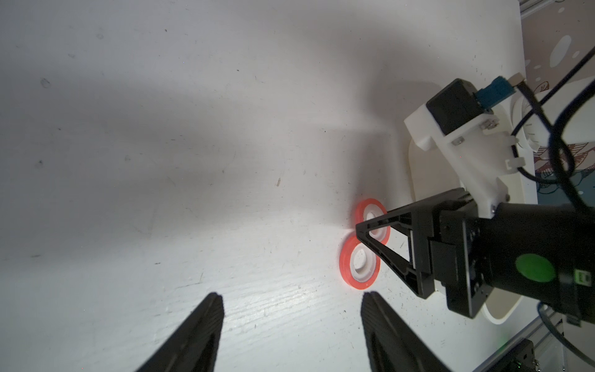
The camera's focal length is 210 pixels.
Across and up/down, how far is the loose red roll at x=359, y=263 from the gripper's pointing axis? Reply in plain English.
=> In the end effector's frame, pointing the fingers straight at the loose red roll at x=359, y=263 calls for a shift of 73 mm to the right and 94 mm down.
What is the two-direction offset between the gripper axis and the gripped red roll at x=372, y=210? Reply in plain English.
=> It's 90 mm to the right and 48 mm down in the gripper's frame.
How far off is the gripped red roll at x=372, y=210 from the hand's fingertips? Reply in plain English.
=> approx 173 mm
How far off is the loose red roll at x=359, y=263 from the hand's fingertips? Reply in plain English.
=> approx 162 mm
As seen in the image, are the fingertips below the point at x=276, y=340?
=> No.
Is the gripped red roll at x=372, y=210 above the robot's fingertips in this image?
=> Yes.
